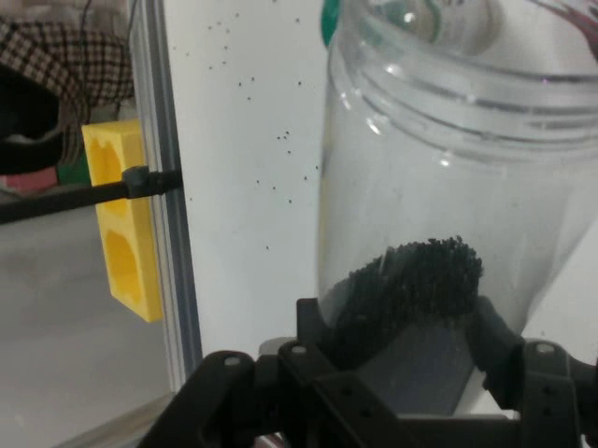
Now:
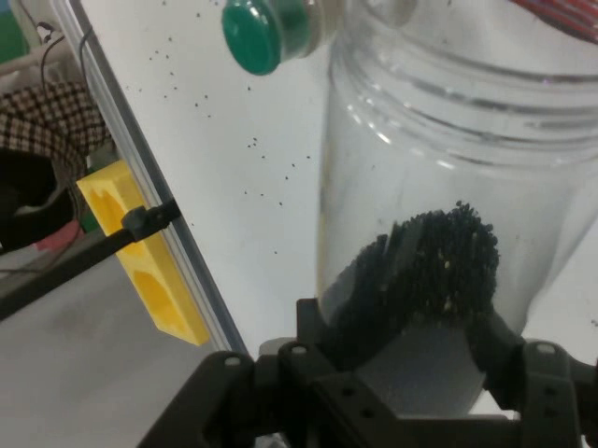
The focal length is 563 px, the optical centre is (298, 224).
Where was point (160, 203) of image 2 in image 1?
[160, 170]
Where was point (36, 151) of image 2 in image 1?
[48, 86]
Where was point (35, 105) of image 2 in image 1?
[62, 43]
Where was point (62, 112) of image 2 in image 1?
[85, 58]
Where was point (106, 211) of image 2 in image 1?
[101, 162]
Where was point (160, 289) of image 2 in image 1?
[128, 256]
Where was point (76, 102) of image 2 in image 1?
[101, 53]
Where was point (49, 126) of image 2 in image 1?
[69, 67]
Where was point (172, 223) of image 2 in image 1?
[166, 193]
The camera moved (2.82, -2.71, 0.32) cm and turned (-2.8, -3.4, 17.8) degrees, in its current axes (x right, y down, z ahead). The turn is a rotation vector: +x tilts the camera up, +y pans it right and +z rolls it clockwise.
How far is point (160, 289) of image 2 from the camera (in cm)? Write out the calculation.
In image 1: (128, 256)
Lens distortion: small
Without the rotation = (128, 256) rotated by (2.8, 3.4, -17.8) degrees = (177, 273)
Disparity in x = 177 − 160 = 17 px
Pixels from centre = 177 − 298 = -121 px
Depth = (focal length × move right − pixels from centre × move ahead) ÷ disparity = (563 × 2.82 − (-121) × 0.32) ÷ 17 = (1587.66 − (-38.72)) ÷ 17 = 1626.38 ÷ 17 = 95.7 cm
